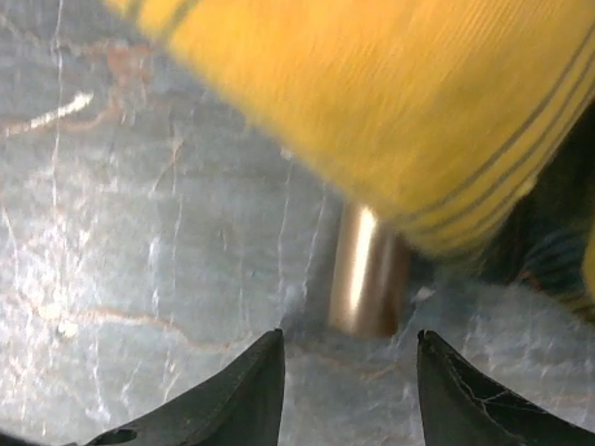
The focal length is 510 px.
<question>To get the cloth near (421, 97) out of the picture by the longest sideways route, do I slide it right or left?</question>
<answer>left</answer>
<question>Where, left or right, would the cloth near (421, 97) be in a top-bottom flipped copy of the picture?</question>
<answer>right</answer>
